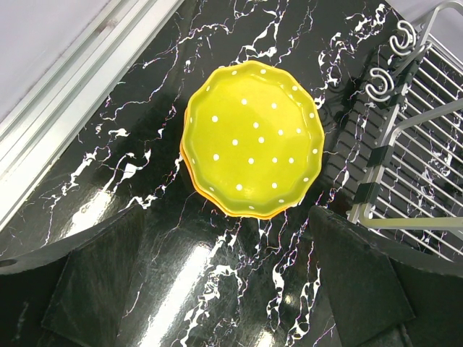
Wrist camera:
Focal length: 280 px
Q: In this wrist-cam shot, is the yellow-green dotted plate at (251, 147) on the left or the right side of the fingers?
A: right
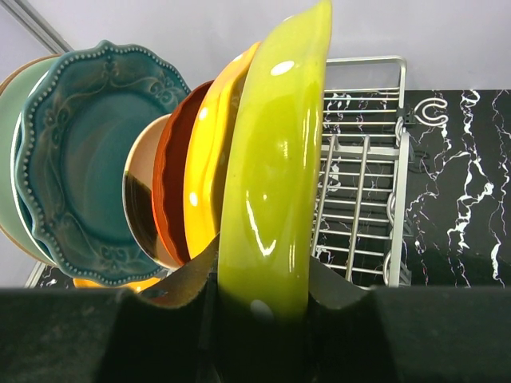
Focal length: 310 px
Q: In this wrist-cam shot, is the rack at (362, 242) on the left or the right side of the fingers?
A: right
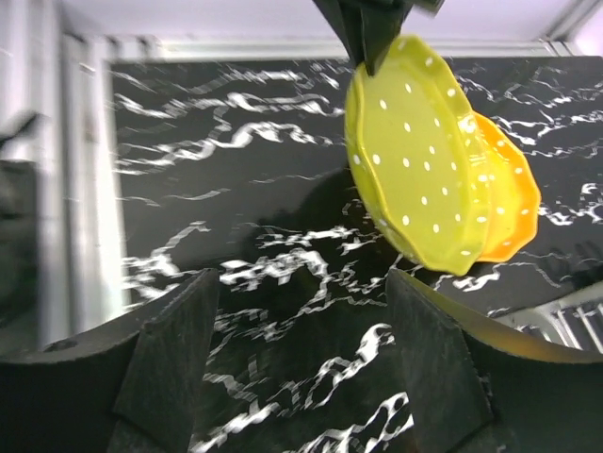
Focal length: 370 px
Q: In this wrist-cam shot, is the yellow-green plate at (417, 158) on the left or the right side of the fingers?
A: right
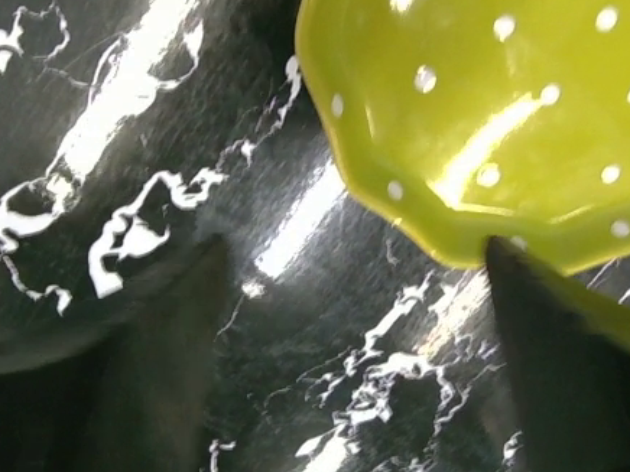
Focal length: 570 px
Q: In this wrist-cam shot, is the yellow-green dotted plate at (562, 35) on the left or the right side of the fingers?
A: right
